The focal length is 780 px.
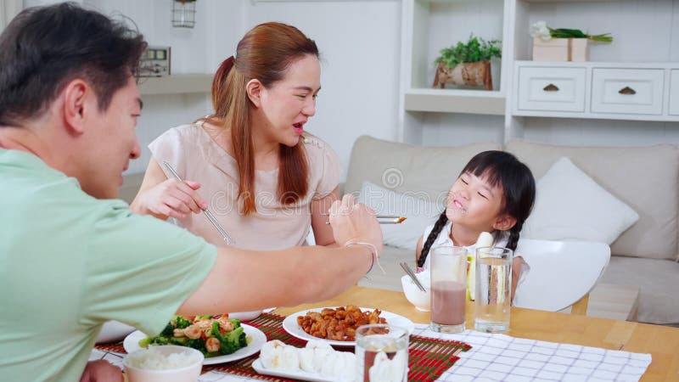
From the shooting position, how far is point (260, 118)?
2.17 metres

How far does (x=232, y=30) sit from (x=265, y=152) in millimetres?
2572

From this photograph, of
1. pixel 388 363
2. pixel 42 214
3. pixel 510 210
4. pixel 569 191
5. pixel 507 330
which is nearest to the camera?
pixel 42 214

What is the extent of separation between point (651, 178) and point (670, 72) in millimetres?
501

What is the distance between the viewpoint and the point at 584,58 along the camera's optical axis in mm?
3695

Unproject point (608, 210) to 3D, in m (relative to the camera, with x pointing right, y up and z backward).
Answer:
(1.15, -0.08, -3.32)

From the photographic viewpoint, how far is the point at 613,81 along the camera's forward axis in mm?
3609

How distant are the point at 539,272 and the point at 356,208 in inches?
35.4

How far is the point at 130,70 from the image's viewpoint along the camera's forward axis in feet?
3.38

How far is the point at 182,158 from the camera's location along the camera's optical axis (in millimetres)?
2105

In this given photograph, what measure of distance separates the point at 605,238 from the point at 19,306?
9.29 ft

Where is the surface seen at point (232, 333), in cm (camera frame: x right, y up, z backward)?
(-18, -24, -134)

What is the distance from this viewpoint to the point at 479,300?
5.10 feet

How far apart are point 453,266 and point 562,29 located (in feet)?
8.48

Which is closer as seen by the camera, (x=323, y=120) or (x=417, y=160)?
(x=417, y=160)

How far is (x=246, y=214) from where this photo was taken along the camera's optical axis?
216 cm

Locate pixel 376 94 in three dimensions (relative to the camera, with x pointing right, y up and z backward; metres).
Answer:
(0.21, 0.54, -4.37)

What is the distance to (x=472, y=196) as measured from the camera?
2281mm

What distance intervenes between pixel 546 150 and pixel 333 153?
1.56 metres

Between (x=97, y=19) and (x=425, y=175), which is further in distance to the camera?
(x=425, y=175)

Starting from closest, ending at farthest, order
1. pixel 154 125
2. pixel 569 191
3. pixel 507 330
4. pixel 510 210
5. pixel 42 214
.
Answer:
pixel 42 214 < pixel 507 330 < pixel 510 210 < pixel 569 191 < pixel 154 125

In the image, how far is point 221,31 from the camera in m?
4.54

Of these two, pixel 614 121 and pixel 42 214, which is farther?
pixel 614 121
